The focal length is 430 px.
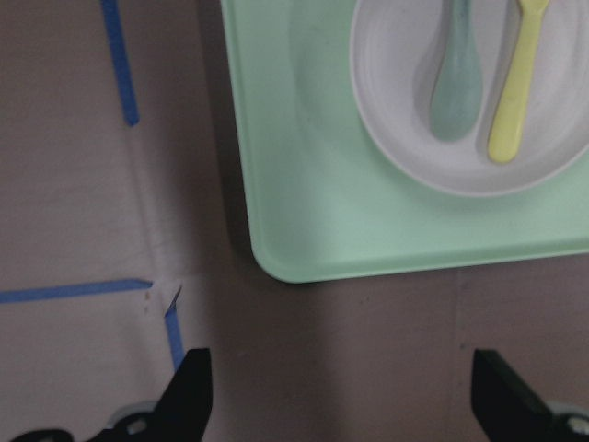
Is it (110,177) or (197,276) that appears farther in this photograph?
(197,276)

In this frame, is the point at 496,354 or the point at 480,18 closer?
the point at 496,354

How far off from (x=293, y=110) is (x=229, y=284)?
14.6cm

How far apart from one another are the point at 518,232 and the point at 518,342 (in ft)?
0.362

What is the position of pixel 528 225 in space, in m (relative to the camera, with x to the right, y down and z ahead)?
(0.193, 0.004, 0.366)

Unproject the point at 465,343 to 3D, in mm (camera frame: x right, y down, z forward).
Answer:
(149, 113, 393)

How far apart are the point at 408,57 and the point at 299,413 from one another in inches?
12.44

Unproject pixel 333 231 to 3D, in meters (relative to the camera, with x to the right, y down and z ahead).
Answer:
(0.025, 0.009, 0.345)

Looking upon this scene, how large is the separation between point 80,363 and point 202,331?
102 millimetres

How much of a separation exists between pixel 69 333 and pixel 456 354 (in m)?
0.333

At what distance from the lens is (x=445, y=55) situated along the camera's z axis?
1.037 ft

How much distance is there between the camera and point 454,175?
0.342 meters

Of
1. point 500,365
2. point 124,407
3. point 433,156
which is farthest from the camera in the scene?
point 124,407

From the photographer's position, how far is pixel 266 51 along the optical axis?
0.986ft

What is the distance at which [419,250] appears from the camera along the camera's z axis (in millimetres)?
359

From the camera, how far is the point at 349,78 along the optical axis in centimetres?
31.2

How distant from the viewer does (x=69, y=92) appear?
0.292 m

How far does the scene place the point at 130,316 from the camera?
1.131 feet

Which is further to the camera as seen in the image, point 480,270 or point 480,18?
point 480,270

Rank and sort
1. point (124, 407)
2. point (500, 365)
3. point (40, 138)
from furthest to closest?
point (124, 407) → point (40, 138) → point (500, 365)

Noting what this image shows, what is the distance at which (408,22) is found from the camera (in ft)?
1.006

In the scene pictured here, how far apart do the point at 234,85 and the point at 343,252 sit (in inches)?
6.07

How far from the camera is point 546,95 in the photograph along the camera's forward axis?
334mm
